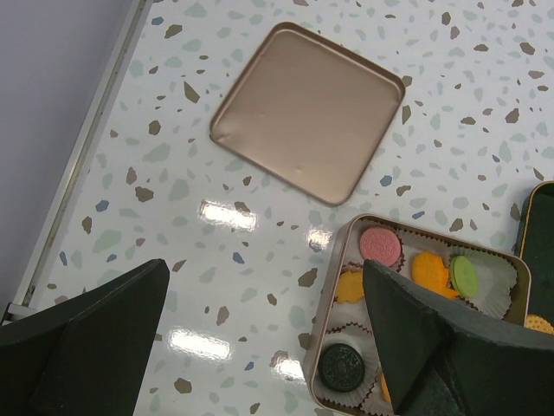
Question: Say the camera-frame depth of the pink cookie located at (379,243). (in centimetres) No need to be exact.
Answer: Approx. 35 cm

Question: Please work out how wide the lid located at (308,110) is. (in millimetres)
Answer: Approx. 188 mm

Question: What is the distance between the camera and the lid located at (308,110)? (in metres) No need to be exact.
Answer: Approx. 0.41 m

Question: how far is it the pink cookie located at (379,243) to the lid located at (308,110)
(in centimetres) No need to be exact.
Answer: Approx. 18 cm

